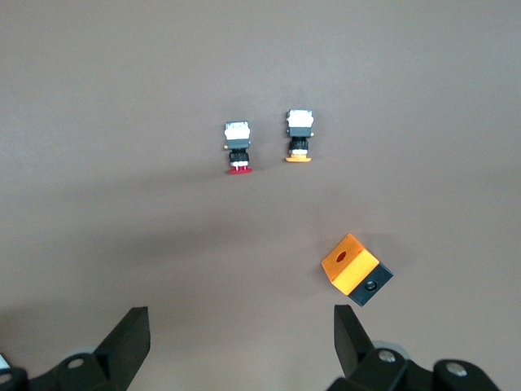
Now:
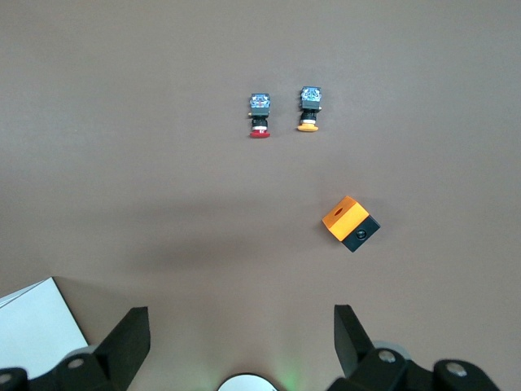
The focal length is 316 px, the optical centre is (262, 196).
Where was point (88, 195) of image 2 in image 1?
[34, 254]
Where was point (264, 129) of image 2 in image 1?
[245, 164]
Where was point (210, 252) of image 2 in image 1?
[191, 309]
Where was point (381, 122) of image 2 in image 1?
[386, 145]
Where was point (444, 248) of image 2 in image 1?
[463, 283]
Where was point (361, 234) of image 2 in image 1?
[370, 285]
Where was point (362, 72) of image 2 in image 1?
[361, 86]
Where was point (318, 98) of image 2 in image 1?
[309, 123]
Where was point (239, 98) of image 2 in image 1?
[212, 125]
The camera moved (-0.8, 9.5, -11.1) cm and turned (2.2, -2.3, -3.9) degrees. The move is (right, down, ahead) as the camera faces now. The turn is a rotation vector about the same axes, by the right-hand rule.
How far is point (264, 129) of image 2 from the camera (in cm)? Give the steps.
In image 1: (245, 164)
Lens distortion: small
With the camera's turn undone = (245, 164) rotated by (-2.2, 2.3, 3.9) degrees = (260, 176)
Disparity in y = 176 - 129 = 47 px
Pixels from centre = 176 - 196 = -20 px
Depth = (focal length * move down - pixels from centre * move ahead) / disparity = (316 * 9.5 - (-20) * (-11.1)) / 47 = (3002 - 222) / 47 = 2780 / 47 = 59.1 cm
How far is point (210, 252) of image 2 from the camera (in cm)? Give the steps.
In image 1: (191, 309)
Lens distortion: small
With the camera's turn undone = (191, 309) rotated by (-2.2, 2.3, 3.9) degrees = (195, 317)
Disparity in y = 317 - 252 = 65 px
Pixels from centre = 317 - 196 = 121 px
Depth = (focal length * move down - pixels from centre * move ahead) / disparity = (316 * 9.5 - 121 * (-11.1)) / 65 = (3002 - (-1343.1)) / 65 = 4345.1 / 65 = 66.8 cm
